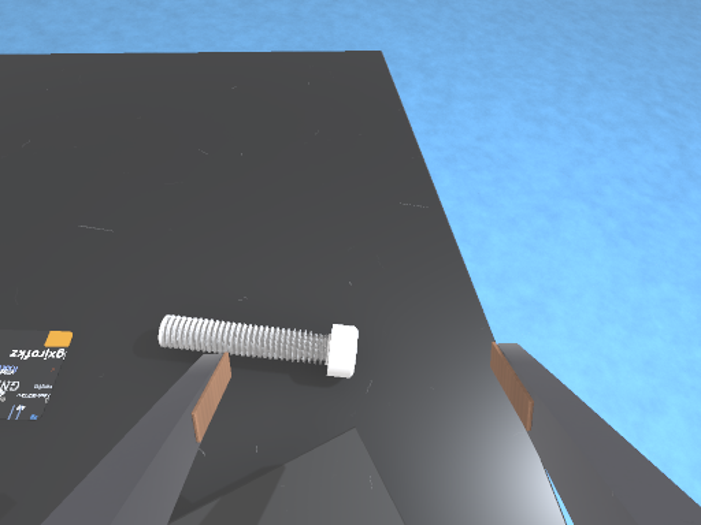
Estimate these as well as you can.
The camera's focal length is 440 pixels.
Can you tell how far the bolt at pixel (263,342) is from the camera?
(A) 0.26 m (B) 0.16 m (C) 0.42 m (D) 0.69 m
(A) 0.26 m
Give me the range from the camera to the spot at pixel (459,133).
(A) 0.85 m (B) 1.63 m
(B) 1.63 m
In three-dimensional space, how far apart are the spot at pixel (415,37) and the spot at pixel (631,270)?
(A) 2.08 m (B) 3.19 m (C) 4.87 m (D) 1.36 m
(D) 1.36 m
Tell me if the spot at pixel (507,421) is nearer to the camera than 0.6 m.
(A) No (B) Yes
(B) Yes
